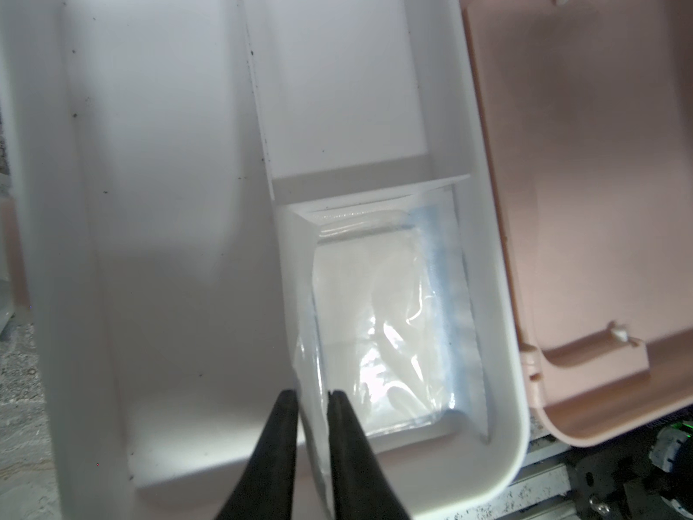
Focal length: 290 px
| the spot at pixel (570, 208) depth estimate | 13cm. |
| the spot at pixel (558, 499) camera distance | 28cm. |
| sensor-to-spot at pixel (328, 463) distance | 12cm. |
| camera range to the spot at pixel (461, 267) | 13cm. |
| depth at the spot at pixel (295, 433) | 8cm. |
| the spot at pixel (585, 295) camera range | 13cm. |
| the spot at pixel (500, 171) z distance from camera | 11cm. |
